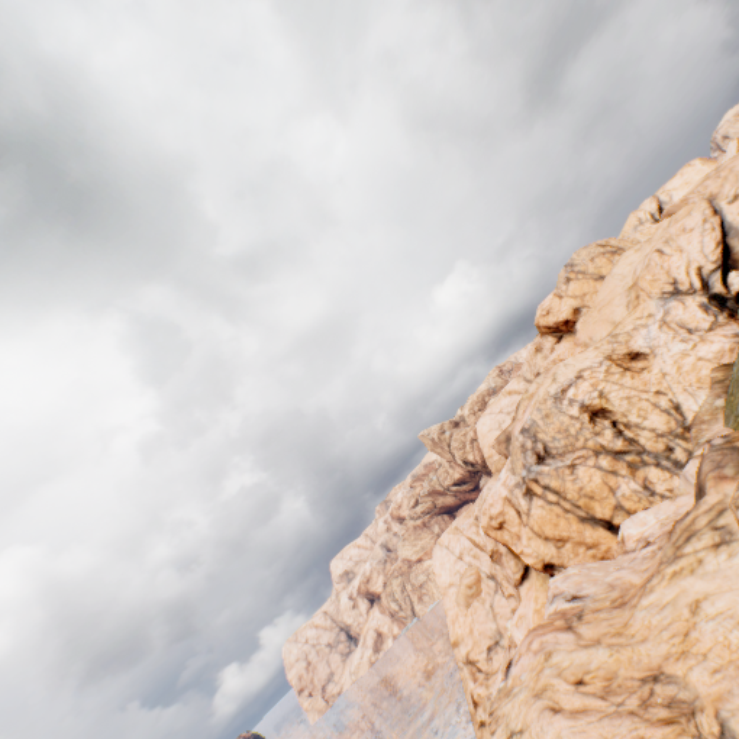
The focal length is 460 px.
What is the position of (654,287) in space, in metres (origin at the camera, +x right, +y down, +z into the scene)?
(25.70, -7.27, 39.75)

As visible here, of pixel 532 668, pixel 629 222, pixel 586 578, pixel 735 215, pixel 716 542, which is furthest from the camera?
pixel 629 222

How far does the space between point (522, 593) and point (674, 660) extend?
32770 millimetres

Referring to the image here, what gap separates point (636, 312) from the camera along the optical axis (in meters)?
41.8

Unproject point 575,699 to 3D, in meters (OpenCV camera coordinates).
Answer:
(7.74, 12.22, 16.25)

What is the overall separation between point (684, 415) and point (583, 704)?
27.0m

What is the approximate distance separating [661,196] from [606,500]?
52745mm

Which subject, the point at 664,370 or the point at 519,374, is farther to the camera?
the point at 519,374

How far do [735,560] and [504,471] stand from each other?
1146 inches

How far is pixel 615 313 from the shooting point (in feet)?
150

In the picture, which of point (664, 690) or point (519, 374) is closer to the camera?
point (664, 690)

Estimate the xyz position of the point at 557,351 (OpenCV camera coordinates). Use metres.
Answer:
(23.89, -2.19, 56.43)

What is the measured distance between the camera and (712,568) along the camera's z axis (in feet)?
57.0

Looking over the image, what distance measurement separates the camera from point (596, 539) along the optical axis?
37.1 metres

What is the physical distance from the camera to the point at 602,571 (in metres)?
26.0

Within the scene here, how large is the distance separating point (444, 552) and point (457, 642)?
1188 centimetres

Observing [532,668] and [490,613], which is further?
[490,613]

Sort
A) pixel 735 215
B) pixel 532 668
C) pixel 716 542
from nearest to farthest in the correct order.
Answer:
pixel 716 542 < pixel 532 668 < pixel 735 215

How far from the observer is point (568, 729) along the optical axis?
15.3 m

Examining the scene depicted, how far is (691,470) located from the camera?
1014 inches

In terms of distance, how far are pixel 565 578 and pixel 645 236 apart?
51.8 meters

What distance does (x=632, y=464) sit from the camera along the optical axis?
35064 millimetres

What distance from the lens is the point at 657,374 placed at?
3673cm
